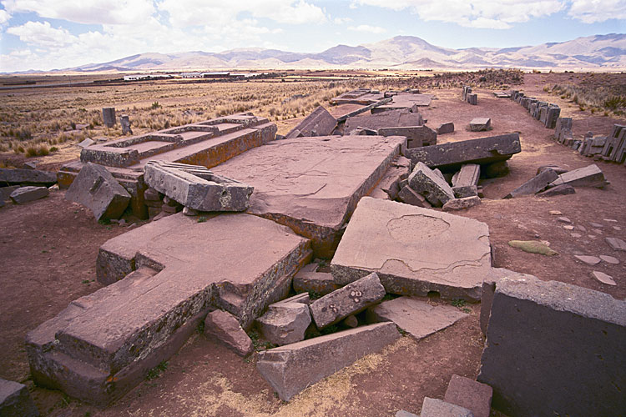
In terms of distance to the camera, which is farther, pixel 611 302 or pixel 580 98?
pixel 580 98

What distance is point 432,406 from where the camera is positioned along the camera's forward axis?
2160 mm

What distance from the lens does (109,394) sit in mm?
2469

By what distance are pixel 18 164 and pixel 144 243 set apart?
353 inches

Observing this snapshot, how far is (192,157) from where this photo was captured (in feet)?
22.1

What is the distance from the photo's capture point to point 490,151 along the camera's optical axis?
7941 millimetres

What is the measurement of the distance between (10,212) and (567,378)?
8147mm

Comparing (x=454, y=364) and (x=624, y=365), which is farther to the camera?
(x=454, y=364)

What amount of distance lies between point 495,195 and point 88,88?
5549cm

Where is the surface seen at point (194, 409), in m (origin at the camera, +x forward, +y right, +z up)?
(2.45, -0.83, -1.42)

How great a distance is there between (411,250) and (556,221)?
2.74 metres

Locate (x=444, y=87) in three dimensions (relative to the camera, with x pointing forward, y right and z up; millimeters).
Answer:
(27562, 10414, 9554)

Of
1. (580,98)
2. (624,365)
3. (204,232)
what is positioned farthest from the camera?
(580,98)

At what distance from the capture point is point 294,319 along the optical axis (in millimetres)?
3107

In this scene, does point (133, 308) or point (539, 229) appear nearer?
point (133, 308)

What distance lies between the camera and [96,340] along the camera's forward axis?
2.51 meters

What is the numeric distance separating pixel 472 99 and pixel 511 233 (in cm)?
1451

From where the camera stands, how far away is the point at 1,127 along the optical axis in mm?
15398

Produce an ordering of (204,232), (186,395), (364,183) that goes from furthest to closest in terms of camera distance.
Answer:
1. (364,183)
2. (204,232)
3. (186,395)

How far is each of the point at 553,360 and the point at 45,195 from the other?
8.32 meters

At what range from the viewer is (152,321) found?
8.91 ft

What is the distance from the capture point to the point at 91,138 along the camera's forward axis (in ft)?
45.1

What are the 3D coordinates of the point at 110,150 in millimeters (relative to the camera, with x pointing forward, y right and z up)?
(6449, -3752, 1075)
